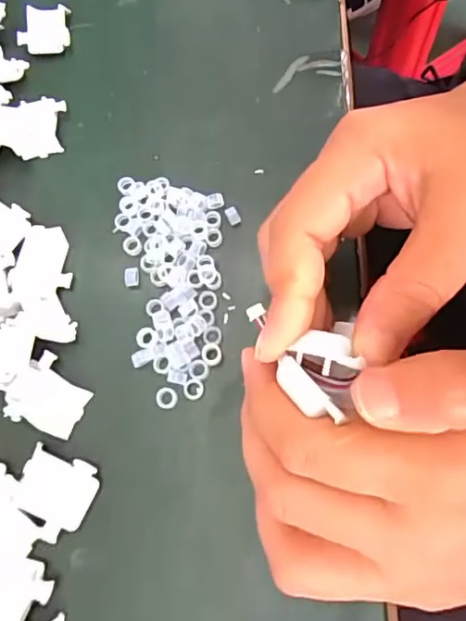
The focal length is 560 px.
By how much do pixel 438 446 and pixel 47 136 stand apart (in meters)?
0.240

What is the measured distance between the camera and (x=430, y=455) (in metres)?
0.178

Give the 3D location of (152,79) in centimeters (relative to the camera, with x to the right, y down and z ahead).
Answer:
(-4.8, -13.6, 30.5)

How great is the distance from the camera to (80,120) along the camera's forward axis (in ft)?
0.988

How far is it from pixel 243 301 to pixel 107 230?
7.8 cm

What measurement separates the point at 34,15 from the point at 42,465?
0.240 m

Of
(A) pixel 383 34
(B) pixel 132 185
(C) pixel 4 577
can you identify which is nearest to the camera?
(C) pixel 4 577

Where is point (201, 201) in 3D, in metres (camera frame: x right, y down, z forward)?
(-0.016, -0.058, 0.280)

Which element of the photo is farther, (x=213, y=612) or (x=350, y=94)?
(x=350, y=94)

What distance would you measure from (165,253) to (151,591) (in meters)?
0.138

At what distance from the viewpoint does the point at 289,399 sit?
0.193 metres

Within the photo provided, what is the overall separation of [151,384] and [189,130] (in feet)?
0.437

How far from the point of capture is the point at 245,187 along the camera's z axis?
288 millimetres

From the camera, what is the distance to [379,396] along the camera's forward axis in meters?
0.176

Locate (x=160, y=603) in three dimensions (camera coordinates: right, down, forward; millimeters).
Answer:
(-28, 110, 262)

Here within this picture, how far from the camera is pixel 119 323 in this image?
0.279 m

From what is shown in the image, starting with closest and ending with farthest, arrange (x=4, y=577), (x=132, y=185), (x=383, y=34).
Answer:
(x=4, y=577) < (x=132, y=185) < (x=383, y=34)

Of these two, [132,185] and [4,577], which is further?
[132,185]

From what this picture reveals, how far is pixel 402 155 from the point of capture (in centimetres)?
18.0

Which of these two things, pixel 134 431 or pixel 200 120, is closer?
pixel 134 431

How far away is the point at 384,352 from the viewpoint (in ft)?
0.618

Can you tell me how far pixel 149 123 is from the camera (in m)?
0.298

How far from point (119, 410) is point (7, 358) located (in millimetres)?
56
